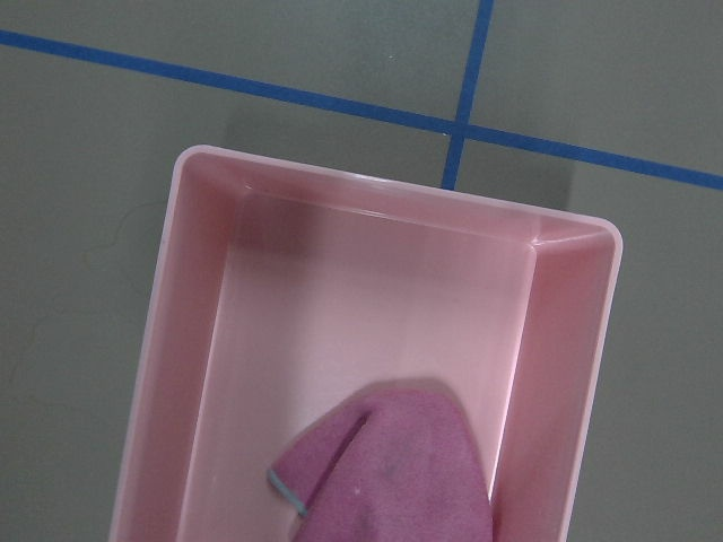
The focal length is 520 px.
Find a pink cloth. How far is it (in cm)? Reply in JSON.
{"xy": [395, 474], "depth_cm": 35.9}
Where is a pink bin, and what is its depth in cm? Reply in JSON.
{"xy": [193, 338], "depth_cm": 34.1}
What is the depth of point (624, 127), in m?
0.380
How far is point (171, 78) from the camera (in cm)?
37.7
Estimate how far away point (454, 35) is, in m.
0.378
